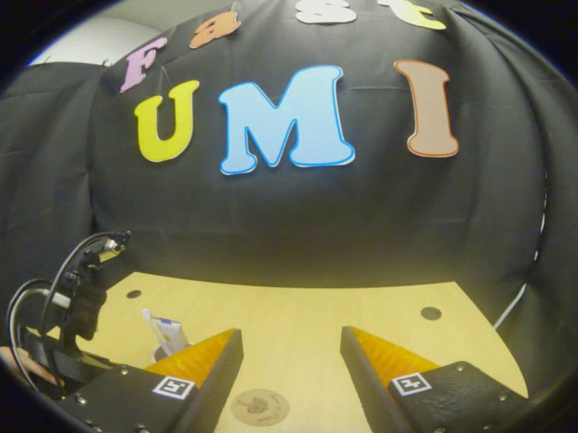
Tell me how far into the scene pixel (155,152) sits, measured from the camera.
66.4 centimetres

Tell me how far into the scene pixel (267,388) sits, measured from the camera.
25.6 centimetres

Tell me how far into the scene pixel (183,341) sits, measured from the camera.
25.0 centimetres

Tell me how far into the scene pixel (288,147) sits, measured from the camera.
52.8 centimetres

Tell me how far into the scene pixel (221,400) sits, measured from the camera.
7.1 centimetres

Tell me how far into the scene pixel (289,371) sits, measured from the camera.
29.7 centimetres

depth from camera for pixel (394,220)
52.1 centimetres

